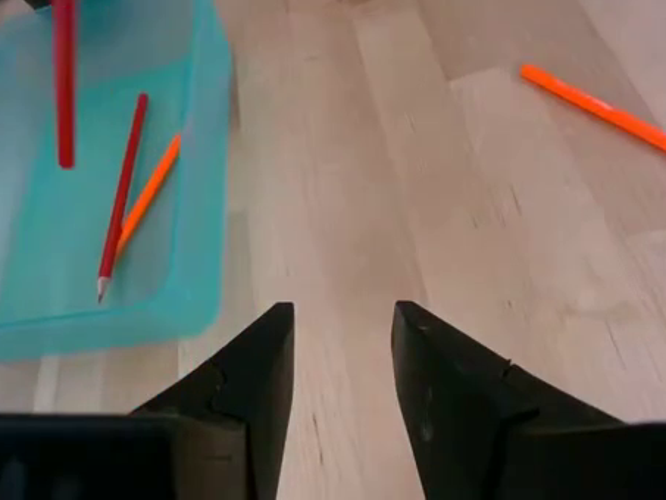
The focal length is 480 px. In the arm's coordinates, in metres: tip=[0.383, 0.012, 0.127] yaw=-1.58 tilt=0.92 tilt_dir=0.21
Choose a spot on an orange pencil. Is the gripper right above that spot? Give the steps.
Orange pencil: at (150, 191)
Going straight down, the gripper lands at: (406, 422)
Gap right in the picture: about -0.151 m
Gap up in the picture: about 0.153 m
Picture right, in the arm's axes = (cos(yaw), sin(yaw)) = (cos(-1.58), sin(-1.58)) = (-0.009, -1.000)
Picture up, in the arm's axes = (-sin(yaw), cos(yaw)) = (1.000, -0.009)
Move = gap right * picture right + gap up * picture up = -0.151 * (-0.009, -1.000) + 0.153 * (1.000, -0.009) = (0.154, 0.150) m
New position = tip + move = (0.383, 0.012) + (0.154, 0.150) = (0.537, 0.162) m
Length of the move = sqrt(0.154^2 + 0.150^2) = 0.215 m
Lined up (within 0.02 m)? 0.215 >= 0.02, so no
